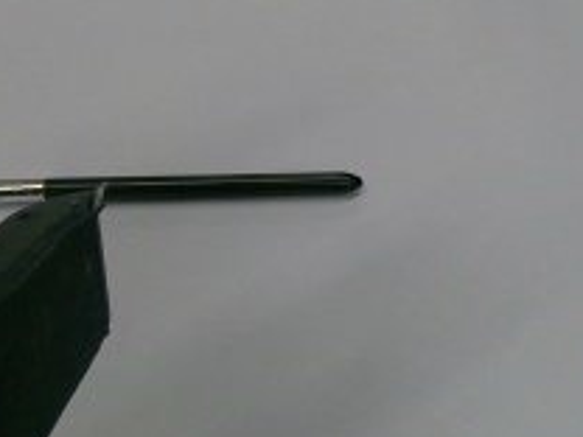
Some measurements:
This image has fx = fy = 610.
The camera sees point x=480, y=96 at a depth of twenty-three centimetres.
The z-distance from the camera to point x=483, y=46 is twenty-five centimetres.
The estimated distance from point x=374, y=306 to point x=483, y=46 is thirteen centimetres.
Of the two, point x=374, y=306 and point x=489, y=88, the farther is point x=489, y=88.
In camera coordinates, point x=242, y=320 has a depth of eighteen centimetres.
